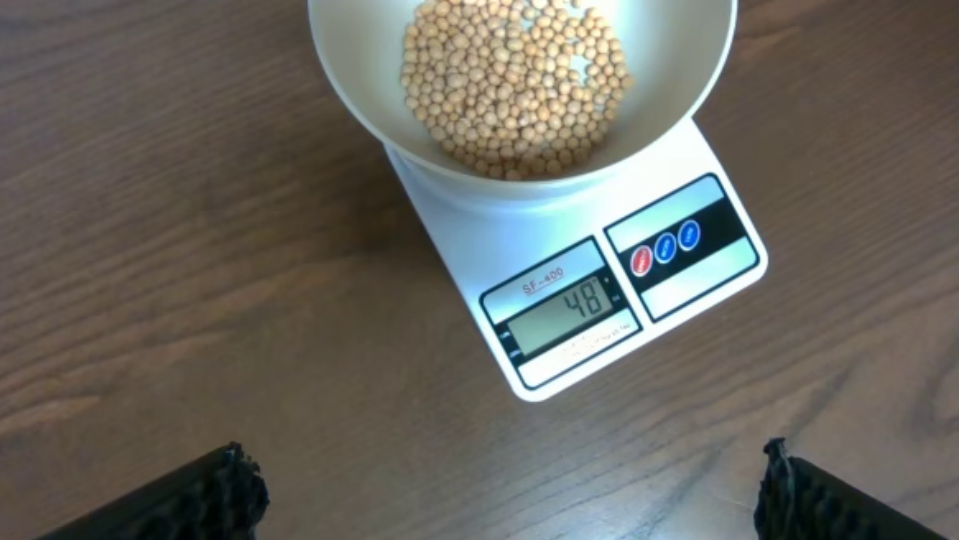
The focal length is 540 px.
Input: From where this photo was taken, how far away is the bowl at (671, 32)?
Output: 0.240 m
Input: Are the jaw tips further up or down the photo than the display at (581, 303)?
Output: down
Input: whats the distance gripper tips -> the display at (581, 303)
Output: 0.183 m
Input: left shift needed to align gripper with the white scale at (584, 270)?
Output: no
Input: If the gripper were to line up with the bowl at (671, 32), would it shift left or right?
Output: right
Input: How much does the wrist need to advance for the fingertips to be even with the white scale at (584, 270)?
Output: 0.181 m
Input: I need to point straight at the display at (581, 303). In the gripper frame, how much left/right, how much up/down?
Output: right: 0.034 m, down: 0.051 m
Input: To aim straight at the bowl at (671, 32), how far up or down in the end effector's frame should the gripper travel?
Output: up: 0.074 m
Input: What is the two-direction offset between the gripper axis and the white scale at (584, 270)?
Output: right: 0.036 m, down: 0.036 m
